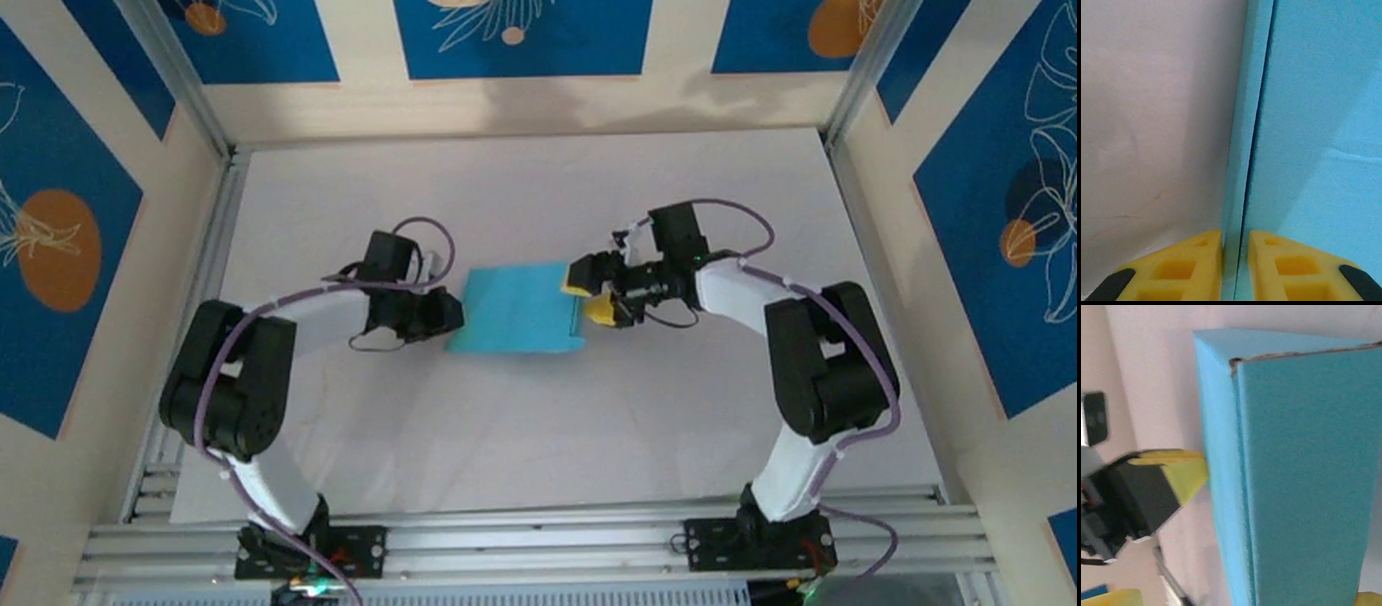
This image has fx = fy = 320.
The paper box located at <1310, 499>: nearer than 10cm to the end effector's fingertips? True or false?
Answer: true
